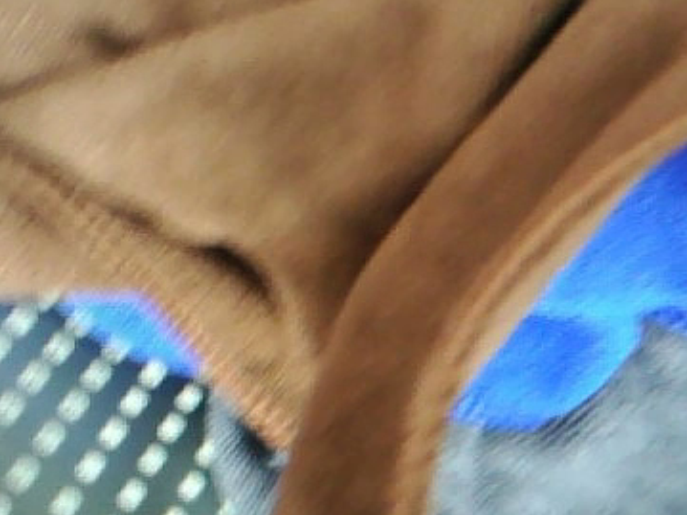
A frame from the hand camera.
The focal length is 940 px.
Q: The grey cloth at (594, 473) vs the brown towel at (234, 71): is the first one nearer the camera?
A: no
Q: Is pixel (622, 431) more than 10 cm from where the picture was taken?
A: yes
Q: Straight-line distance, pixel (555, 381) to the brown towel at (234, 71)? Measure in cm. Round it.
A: 9 cm
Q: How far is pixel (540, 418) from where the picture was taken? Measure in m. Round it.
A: 0.19 m
